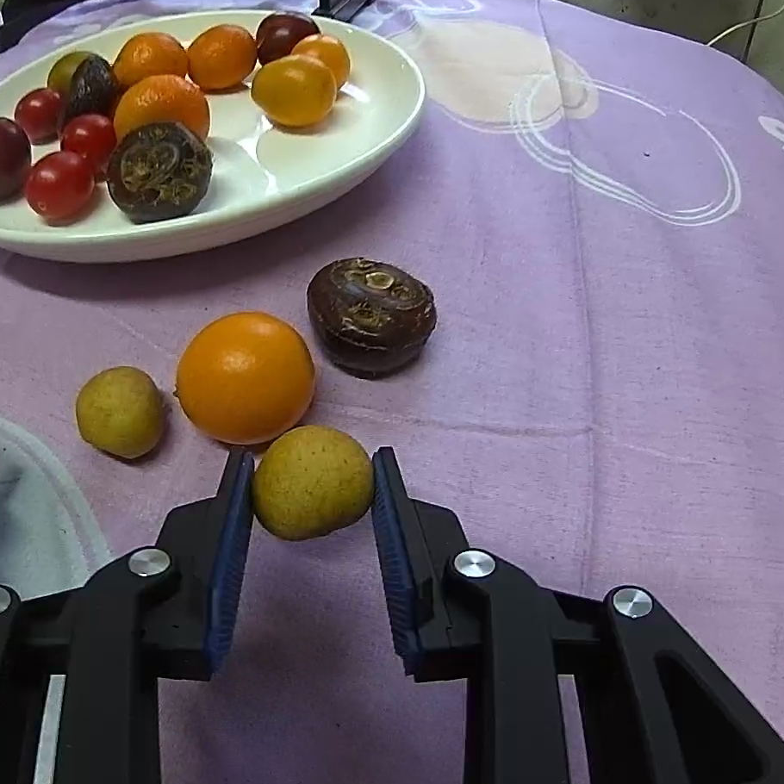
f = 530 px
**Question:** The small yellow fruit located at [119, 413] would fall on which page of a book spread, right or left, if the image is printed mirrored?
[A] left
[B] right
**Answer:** [B]

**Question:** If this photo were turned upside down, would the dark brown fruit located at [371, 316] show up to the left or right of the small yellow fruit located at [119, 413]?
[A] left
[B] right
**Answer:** [A]

